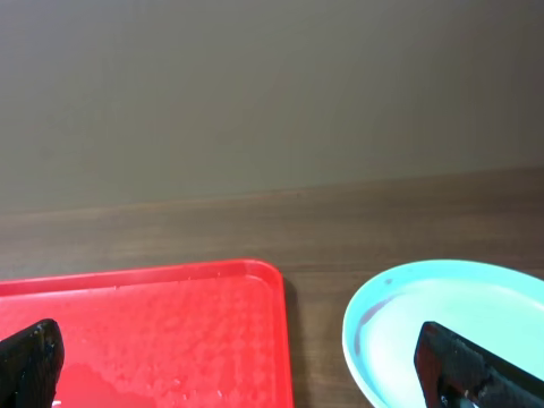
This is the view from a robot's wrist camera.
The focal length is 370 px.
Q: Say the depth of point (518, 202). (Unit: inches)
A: 20 in.
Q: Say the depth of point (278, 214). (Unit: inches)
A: 22 in.
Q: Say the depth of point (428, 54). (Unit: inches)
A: 21 in.
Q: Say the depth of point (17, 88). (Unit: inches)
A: 22 in.
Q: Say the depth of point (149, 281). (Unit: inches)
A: 17 in.
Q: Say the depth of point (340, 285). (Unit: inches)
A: 16 in.
